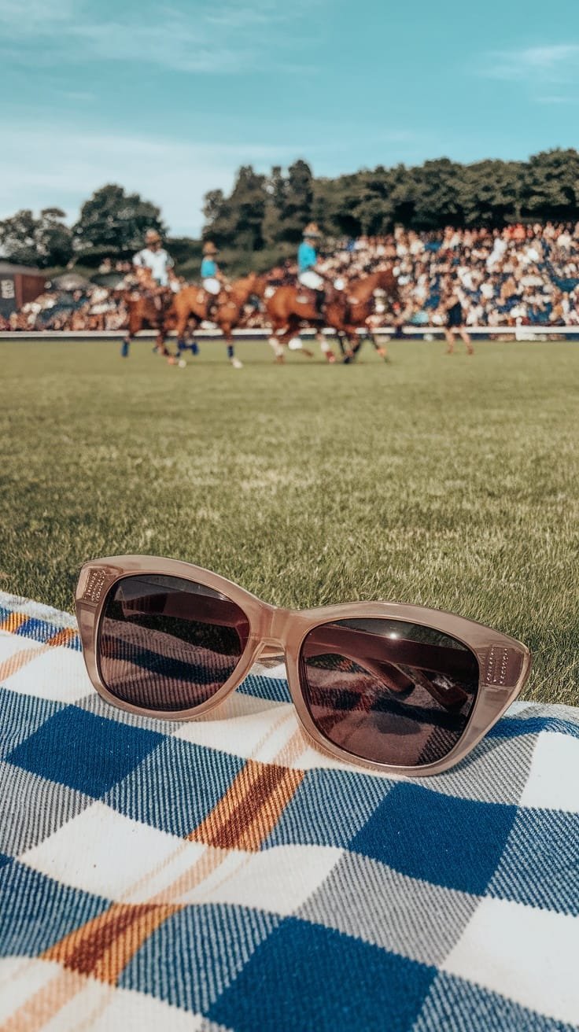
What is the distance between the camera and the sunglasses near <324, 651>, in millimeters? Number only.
352

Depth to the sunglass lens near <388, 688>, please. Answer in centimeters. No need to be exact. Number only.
34

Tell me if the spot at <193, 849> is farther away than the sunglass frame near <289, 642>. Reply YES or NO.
NO

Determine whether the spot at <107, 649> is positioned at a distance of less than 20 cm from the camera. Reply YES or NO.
NO

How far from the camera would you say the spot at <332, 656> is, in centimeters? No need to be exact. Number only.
35

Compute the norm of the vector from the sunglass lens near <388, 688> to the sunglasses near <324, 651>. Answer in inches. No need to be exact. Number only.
1

